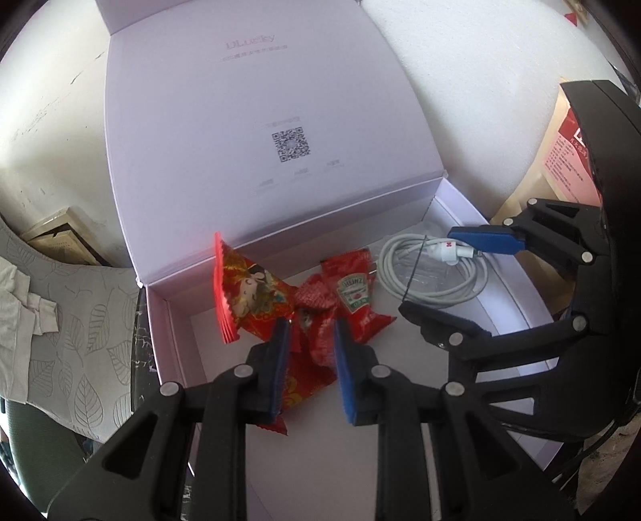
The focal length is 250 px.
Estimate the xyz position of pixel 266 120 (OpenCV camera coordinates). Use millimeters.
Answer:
(-26, -80, 126)

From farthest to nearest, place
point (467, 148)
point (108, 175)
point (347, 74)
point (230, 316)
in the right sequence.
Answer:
point (108, 175) > point (467, 148) > point (347, 74) > point (230, 316)

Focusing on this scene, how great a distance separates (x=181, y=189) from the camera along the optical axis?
0.12 metres

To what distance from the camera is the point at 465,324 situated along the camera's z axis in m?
0.10

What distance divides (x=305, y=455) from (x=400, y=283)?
12.6cm

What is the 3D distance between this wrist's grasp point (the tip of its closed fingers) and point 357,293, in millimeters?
46

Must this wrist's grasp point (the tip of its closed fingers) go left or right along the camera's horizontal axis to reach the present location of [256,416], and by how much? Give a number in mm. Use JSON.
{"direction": "left", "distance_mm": 17}

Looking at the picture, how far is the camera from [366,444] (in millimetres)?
120

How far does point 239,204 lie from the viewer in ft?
0.42

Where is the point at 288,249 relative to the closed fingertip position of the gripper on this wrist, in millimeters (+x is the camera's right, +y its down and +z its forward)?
(-15, -40, 22)

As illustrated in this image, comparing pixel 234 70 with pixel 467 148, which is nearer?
pixel 234 70

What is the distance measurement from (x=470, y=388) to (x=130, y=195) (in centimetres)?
18.4

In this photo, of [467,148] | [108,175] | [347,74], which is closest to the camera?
[347,74]

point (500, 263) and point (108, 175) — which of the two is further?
point (108, 175)

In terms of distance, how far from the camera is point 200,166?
4.72 inches

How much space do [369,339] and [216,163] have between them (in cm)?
14.5

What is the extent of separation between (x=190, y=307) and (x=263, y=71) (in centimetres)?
16.5

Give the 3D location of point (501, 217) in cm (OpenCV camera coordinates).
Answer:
(18.7, -3.9, 18.7)

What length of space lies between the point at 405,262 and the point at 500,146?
14.4 centimetres

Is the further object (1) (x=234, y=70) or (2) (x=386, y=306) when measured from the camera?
(2) (x=386, y=306)

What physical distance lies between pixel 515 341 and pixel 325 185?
0.13 metres

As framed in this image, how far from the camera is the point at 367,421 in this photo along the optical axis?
65 millimetres

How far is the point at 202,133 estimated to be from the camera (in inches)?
4.65

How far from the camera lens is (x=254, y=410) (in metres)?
0.06

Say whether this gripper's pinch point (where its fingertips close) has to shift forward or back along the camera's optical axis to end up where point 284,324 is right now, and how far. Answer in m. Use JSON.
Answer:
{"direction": "back", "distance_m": 0.020}

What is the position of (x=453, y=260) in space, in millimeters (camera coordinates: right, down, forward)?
(94, 2, 145)

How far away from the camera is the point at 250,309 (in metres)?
0.12
